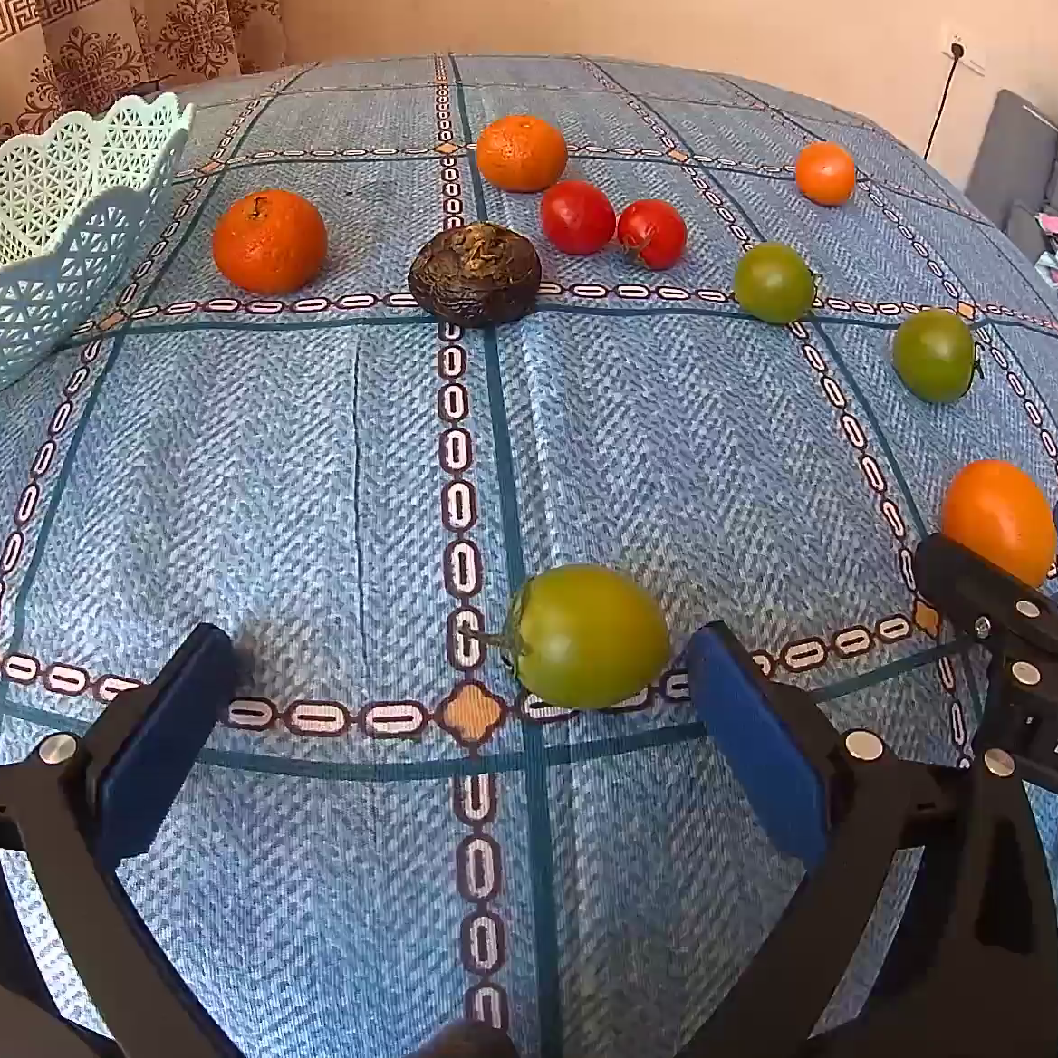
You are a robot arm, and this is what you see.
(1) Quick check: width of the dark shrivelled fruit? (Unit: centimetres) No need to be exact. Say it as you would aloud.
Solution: Four centimetres
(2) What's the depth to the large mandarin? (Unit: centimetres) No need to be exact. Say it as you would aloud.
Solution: Sixteen centimetres
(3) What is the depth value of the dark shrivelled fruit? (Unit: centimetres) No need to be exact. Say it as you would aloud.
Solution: Sixteen centimetres
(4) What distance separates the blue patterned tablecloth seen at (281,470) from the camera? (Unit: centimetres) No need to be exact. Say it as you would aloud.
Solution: Fourteen centimetres
